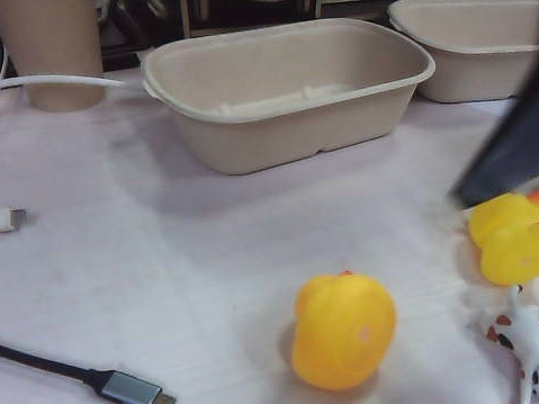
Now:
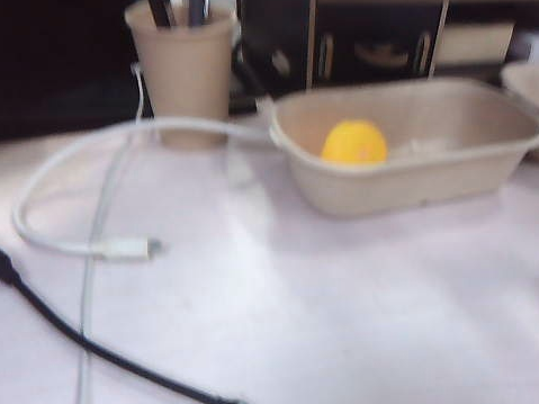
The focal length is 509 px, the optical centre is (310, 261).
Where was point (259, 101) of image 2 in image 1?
[142, 53]
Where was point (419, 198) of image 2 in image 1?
[310, 144]
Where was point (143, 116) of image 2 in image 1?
[6, 75]
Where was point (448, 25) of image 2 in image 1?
out of view
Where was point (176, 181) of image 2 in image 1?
[46, 145]
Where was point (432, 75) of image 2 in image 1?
[319, 13]
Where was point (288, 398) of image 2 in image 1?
[171, 362]
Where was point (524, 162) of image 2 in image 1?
[417, 100]
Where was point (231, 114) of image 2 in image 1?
[108, 68]
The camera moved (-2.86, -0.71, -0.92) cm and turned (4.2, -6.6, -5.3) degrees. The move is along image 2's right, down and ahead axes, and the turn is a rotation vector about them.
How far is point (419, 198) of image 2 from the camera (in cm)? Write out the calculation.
Same point in image 1: (310, 144)
Lens distortion: small
Without the rotation = (310, 144) rotated by (-4.2, 6.6, 5.3) degrees = (377, 185)
Shift in x = 377 - 419 = -42 px
Pixels from centre = 377 - 310 = 67 px
Depth = (focal length × move right - pixels from centre × move ahead) / shift = (509 × (-2.86) - 67 × (-0.92)) / (-42) = (-1455.74 - (-61.64)) / (-42) = -1394.1 / (-42) = 33.2 cm
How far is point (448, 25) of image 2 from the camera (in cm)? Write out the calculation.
Same point in image 1: out of view, so can't triangulate
Depth by eye ≈ 42.1 cm
